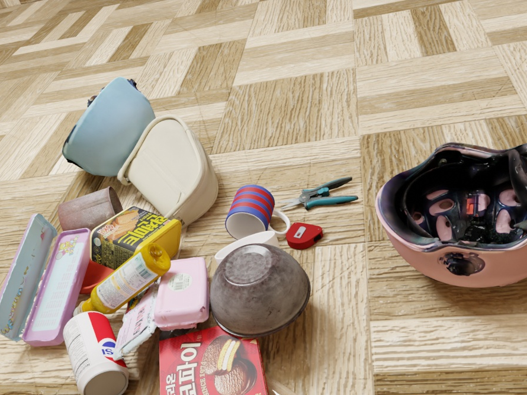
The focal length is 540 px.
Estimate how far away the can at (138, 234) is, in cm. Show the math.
Opposite edges: (91, 244), (181, 226)
Actual span ≈ 16.0 cm
Span in pixels = √((181 - 91)² + (244 - 226)²) = 92 px
Distance = focal length × actual span / span in pixels = 540 × 16.0 / 92 = 93.9 cm
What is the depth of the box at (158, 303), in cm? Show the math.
Opposite edges: (203, 257), (113, 358)
Actual span ≈ 20.3 cm
Span in pixels = √((203 - 113)² + (358 - 257)²) = 135 px
Distance = focal length × actual span / span in pixels = 540 × 20.3 / 135 = 81.2 cm
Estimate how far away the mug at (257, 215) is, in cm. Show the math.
Opposite edges: (224, 222), (290, 222)
Actual span ≈ 11.7 cm
Span in pixels = 290 - 224 = 66 px
Distance = focal length × actual span / span in pixels = 540 × 11.7 / 66 = 95.7 cm
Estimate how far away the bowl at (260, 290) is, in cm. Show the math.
Opposite edges: (210, 290), (310, 290)
Actual span ≈ 13.9 cm
Span in pixels = 310 - 210 = 100 px
Distance = focal length × actual span / span in pixels = 540 × 13.9 / 100 = 75.1 cm
